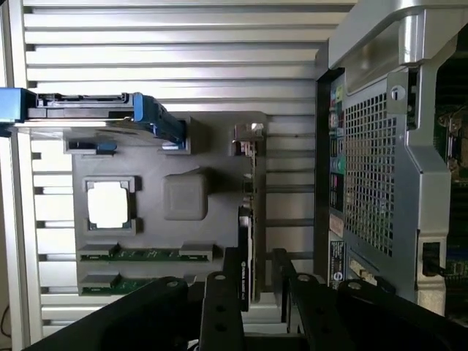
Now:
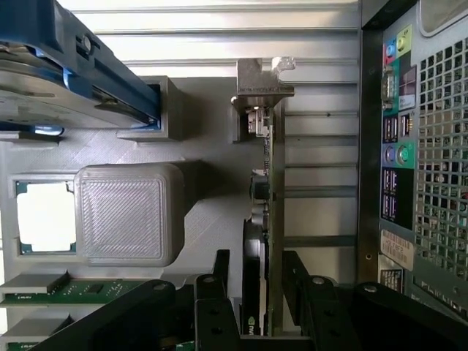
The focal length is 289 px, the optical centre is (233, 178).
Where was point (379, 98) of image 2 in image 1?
[328, 127]
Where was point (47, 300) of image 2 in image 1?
[108, 259]
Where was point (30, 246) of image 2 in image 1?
[95, 224]
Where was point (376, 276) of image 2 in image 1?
[327, 245]
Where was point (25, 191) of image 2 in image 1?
[92, 187]
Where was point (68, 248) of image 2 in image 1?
[121, 226]
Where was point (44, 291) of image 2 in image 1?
[107, 253]
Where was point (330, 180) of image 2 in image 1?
[298, 181]
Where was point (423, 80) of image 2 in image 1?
[347, 120]
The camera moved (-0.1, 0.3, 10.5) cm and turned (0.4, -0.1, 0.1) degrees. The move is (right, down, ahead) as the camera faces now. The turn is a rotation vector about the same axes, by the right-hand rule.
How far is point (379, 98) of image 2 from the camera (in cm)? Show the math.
Same point in image 1: (328, 127)
Lens distortion: small
With the camera's turn undone = (328, 127) rotated by (-0.4, 0.1, -0.1) degrees = (328, 129)
Shift in x = 328 - 379 = -51 px
Pixels from centre = 328 - 233 = 95 px
Depth = (focal length × move right - pixels from centre × move ahead) / shift = (289 × (-0.1) - 95 × 10.5) / (-51) = (-28.9 - 997.5) / (-51) = -1026.4 / (-51) = 20.1 cm
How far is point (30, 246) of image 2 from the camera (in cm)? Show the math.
Same point in image 1: (95, 224)
Lens distortion: small
With the camera's turn undone = (95, 224) rotated by (-0.4, 0.1, -0.1) degrees = (96, 226)
Shift in x = 96 - 30 = 66 px
Pixels from centre = 96 - 233 = -137 px
Depth = (focal length × move right - pixels from centre × move ahead) / shift = (289 × (-0.1) - (-137) × 10.5) / 66 = (-28.9 - (-1438.5)) / 66 = 1409.6 / 66 = 21.4 cm
